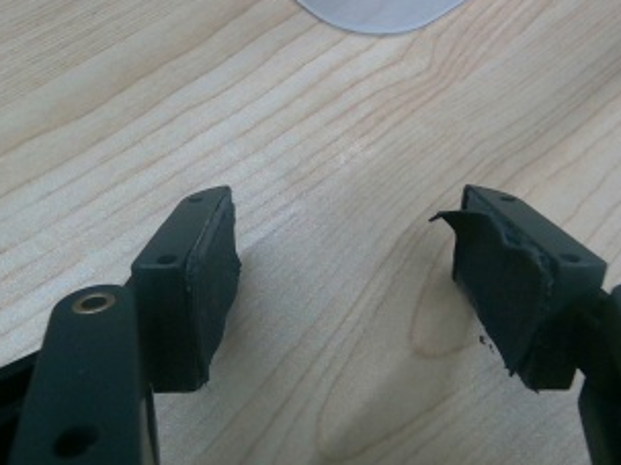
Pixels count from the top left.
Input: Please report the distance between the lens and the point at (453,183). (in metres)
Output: Approx. 0.123 m.
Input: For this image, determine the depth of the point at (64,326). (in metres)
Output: Approx. 0.065 m.
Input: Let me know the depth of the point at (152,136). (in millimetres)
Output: Approx. 130 mm.
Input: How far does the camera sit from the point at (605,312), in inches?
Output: Approx. 2.6 in.
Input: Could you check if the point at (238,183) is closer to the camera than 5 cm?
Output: No.
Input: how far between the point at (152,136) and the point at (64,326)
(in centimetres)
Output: Approx. 7.8 cm.
